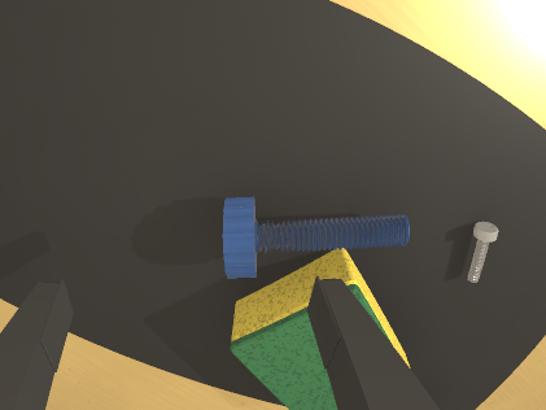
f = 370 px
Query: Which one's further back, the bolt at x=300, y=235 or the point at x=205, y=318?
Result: point at x=205, y=318
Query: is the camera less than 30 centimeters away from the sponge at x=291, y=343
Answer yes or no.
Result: Yes.
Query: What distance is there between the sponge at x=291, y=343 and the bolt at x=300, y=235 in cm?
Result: 5.5
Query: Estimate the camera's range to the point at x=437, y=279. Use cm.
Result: 21.7
